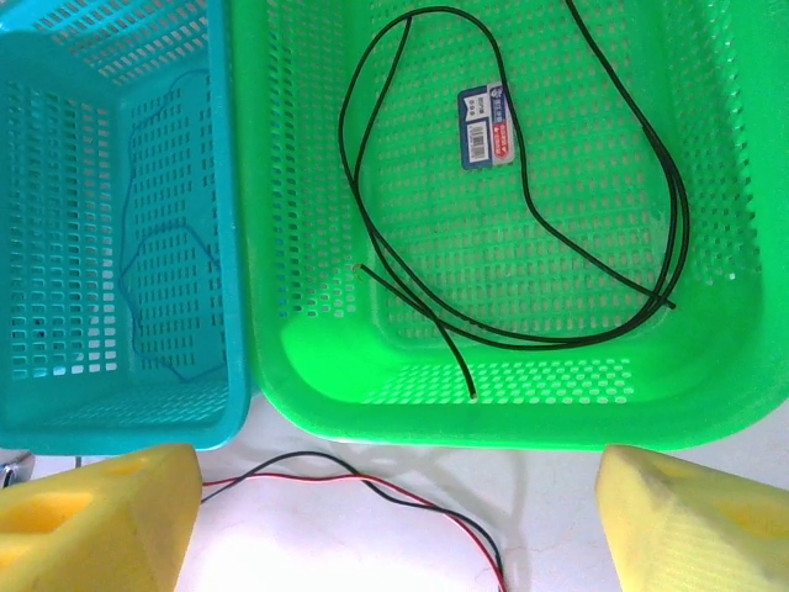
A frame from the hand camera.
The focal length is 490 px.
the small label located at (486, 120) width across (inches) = 1.3
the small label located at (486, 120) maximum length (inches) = 2.1
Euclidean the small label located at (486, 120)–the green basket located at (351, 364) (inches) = 7.1
